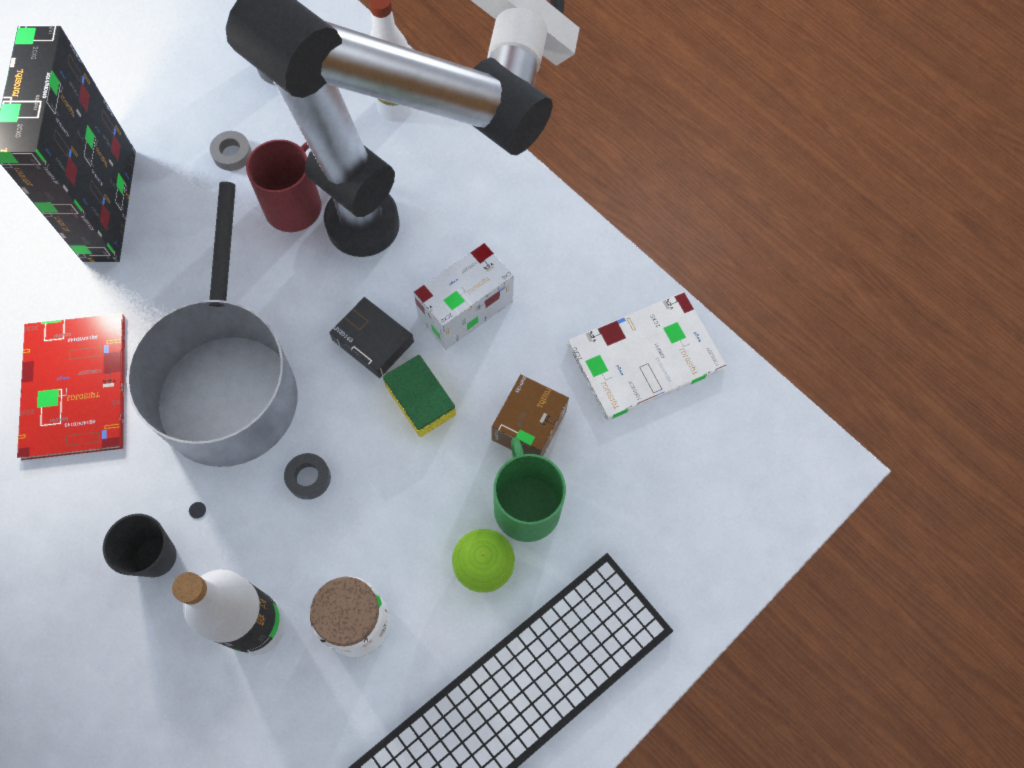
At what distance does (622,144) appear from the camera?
2.564 m

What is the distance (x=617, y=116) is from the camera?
259.5 centimetres

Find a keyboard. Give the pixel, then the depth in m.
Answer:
(530, 679), 1.226 m

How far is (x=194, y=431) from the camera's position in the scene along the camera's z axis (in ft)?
4.425

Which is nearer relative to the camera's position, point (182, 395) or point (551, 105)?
point (551, 105)

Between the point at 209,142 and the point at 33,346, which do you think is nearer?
the point at 33,346

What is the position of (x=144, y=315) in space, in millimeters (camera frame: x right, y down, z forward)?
(-531, -99, 1414)

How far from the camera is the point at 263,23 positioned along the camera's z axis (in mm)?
1009

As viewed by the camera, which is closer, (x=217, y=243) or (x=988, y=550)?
(x=217, y=243)

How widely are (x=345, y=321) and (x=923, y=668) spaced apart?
1.502 m

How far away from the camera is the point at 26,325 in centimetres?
139.2

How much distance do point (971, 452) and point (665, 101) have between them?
1177mm

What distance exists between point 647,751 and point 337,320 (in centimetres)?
118.2

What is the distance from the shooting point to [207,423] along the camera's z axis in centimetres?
135.3

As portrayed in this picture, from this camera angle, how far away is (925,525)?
2.212m

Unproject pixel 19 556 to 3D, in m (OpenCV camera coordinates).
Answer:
(-0.648, 0.227, 1.288)

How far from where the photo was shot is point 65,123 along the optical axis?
1.263 m

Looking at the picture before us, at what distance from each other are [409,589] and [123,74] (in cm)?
94.9
